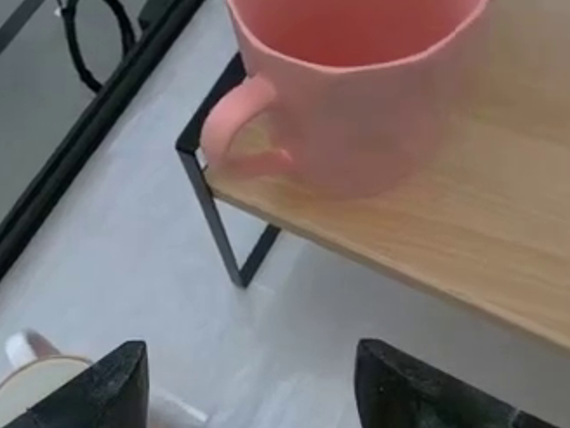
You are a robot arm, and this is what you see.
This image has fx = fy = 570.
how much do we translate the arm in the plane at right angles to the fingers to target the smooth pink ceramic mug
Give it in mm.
50mm to the right; 74mm up
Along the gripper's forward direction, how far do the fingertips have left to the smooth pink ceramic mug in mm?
163mm
